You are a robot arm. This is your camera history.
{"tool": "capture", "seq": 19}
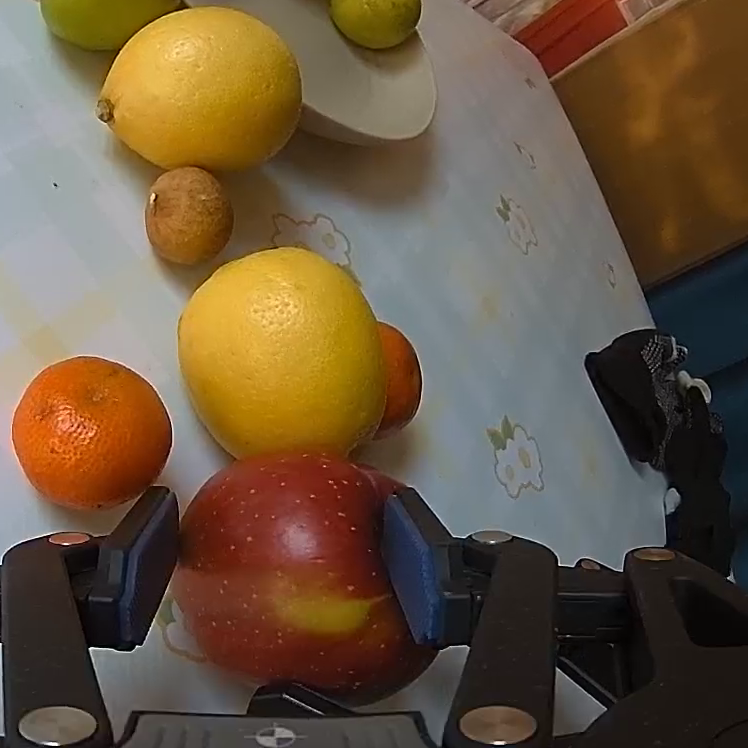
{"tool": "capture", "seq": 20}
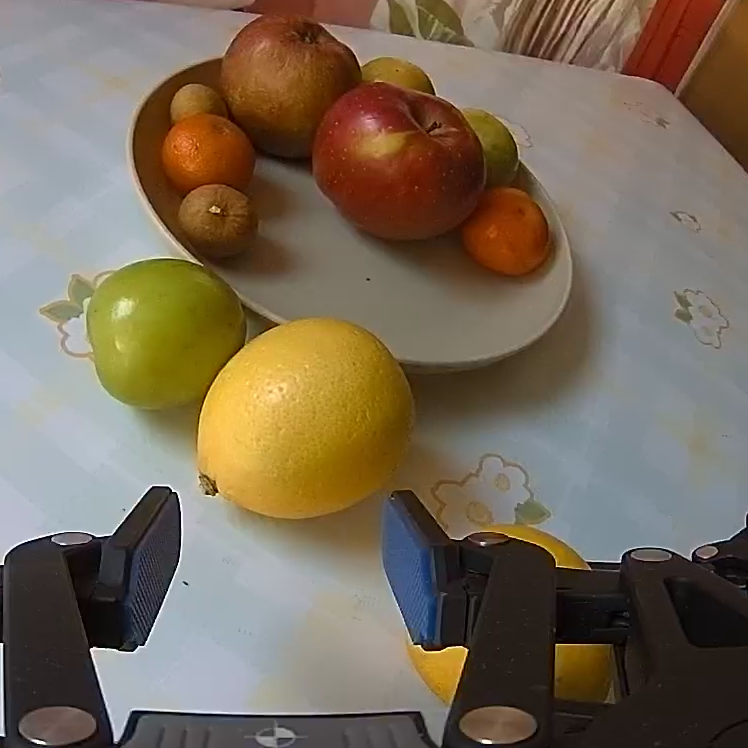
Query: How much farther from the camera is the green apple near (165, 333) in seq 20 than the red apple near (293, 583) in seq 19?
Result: 7.0 cm
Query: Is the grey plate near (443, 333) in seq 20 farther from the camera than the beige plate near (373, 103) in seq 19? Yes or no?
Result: no
